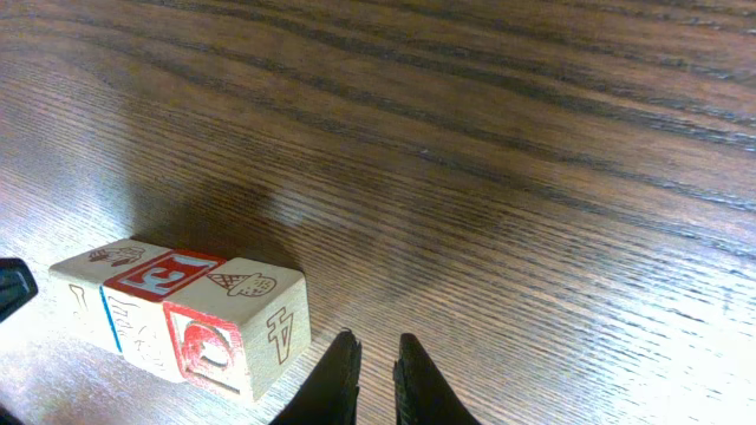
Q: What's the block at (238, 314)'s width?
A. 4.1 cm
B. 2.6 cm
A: A
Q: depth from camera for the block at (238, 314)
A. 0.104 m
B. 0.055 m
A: A
